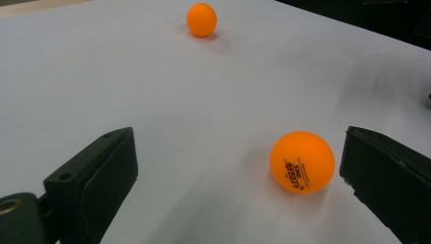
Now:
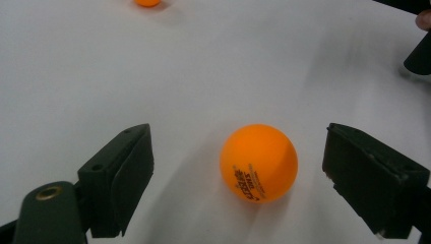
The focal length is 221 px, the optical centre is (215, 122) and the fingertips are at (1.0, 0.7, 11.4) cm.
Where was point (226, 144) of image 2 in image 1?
[276, 145]
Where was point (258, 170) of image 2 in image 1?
[305, 163]
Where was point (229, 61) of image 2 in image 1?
[269, 84]
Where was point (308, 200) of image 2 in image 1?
[340, 200]
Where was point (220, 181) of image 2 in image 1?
[267, 175]
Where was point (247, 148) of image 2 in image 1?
[296, 146]
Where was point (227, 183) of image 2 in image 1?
[275, 175]
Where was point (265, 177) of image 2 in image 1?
[310, 170]
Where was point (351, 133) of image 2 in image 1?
[374, 138]
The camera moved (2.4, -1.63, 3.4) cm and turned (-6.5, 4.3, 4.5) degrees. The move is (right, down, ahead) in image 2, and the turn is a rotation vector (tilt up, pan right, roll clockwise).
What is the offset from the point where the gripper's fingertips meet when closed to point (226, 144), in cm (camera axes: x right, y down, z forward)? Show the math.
Match in image 1: (276, 145)
Lens distortion: small
Without the rotation = (276, 145) rotated by (6.5, -4.3, -4.5) degrees = (259, 116)
Parallax in x = 259 − 226 = 33 px
Pixels from centre = 259 − 215 = 44 px
Depth = (focal length × move right − pixels from centre × move ahead) / parallax = (221 × 2.4 − 44 × 3.4) / 33 = (530.4 − 149.6) / 33 = 380.8 / 33 = 11.5 cm
Right of the camera = (x − centre x) × depth / focal length = (226 − 215) × 11.5 / 221 = 0.6 cm
Down from the camera = (y − centre y) × depth / focal length = (144 − 122) × 11.5 / 221 = 1.1 cm
Offset = (right, down, depth) − fingertips = (0.6, 1.1, 11.5) − (1.0, 0.7, 11.4) = (-0.4, 0.4, 0.1) cm
Between the fingers? yes
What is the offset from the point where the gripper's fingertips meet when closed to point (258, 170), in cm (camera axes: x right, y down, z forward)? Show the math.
Match in image 1: (305, 163)
Lens distortion: small
Without the rotation = (305, 163) rotated by (6.5, -4.3, -4.5) degrees = (287, 131)
Parallax in y = 131 − 170 = -39 px
Pixels from centre = 131 − 122 = 9 px
Depth = (focal length × move down − pixels from centre × move ahead) / parallax = (221 × (-1.63) − 9 × 3.4) / (-39) = (-360.23 − 30.6) / (-39) = -390.83 / (-39) = 10.0 cm
Right of the camera = (x − centre x) × depth / focal length = (258 − 215) × 10.0 / 221 = 1.9 cm
Down from the camera = (y − centre y) × depth / focal length = (170 − 122) × 10.0 / 221 = 2.2 cm
Offset = (right, down, depth) − fingertips = (1.9, 2.2, 10.0) − (1.0, 0.7, 11.4) = (0.9, 1.5, -1.4) cm
Between the fingers? yes
